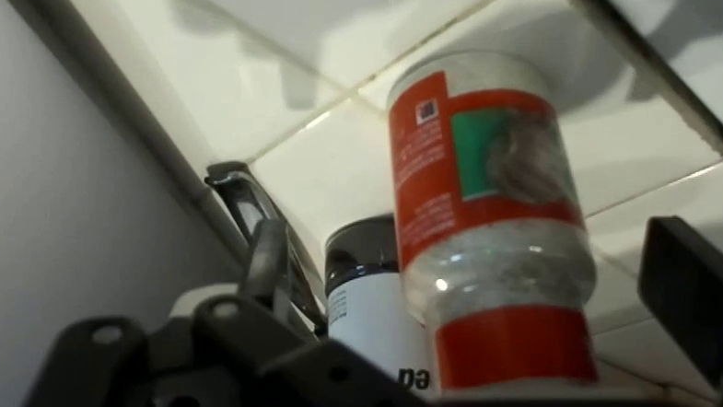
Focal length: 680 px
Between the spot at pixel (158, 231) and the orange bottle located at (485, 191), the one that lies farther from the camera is the spot at pixel (158, 231).
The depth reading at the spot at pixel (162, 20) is 161 mm.
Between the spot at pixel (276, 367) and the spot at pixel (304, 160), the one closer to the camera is the spot at pixel (276, 367).
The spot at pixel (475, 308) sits 144 mm from the camera.
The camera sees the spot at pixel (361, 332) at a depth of 223 mm.
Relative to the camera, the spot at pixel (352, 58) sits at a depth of 175 mm.
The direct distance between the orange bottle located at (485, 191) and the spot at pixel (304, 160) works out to 78 mm.
